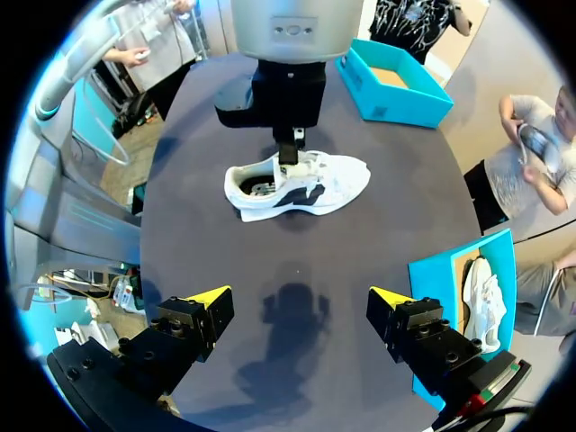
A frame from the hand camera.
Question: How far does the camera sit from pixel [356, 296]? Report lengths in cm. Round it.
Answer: 35 cm

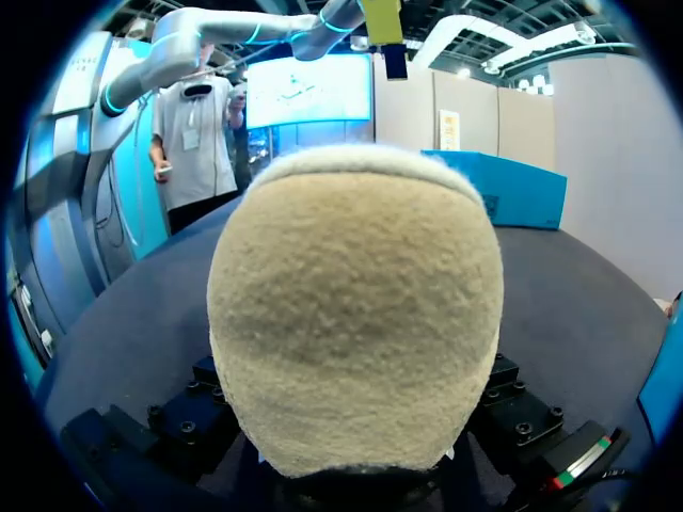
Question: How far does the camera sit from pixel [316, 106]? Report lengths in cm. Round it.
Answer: 149 cm

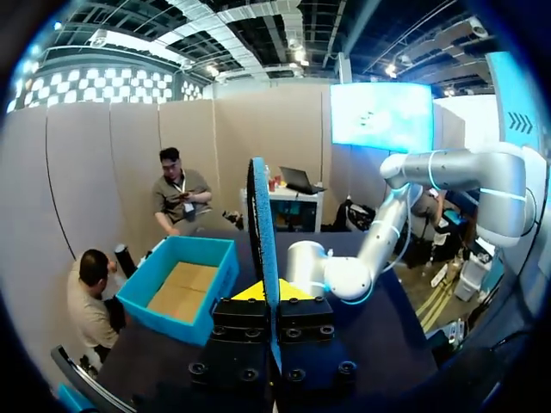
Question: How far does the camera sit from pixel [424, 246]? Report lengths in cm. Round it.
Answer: 157 cm

